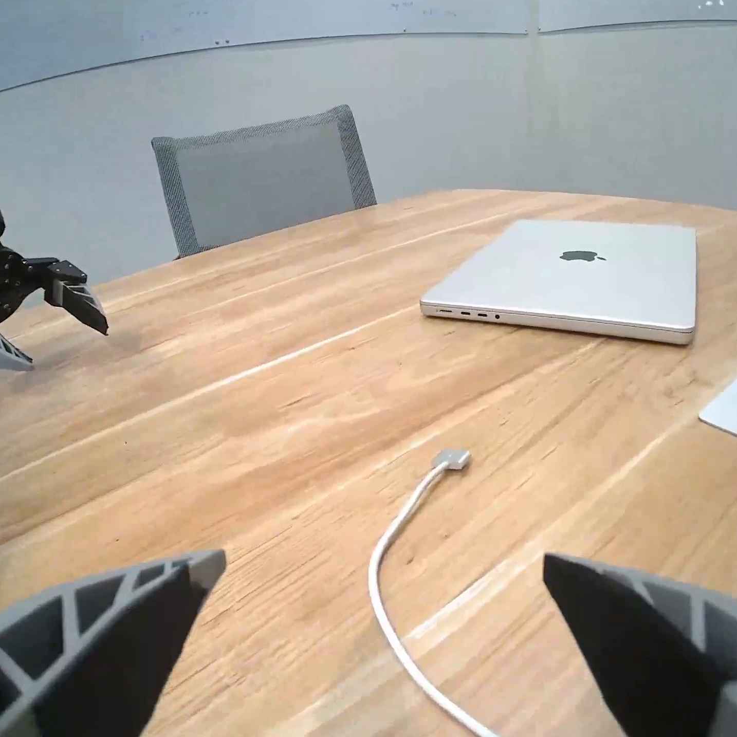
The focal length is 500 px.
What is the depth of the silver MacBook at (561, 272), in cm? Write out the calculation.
True size ≈ 21.8 cm
Endpoints: (465, 262), (696, 287)
Apparent size = √((696 − 465)² + (287 − 262)²) = 232 px
Depth = focal length × true size ÷ apparent size = 500 × 21.8 ÷ 232 = 47.0 cm
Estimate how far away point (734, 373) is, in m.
0.31
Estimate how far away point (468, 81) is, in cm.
229.7
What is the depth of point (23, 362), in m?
0.37
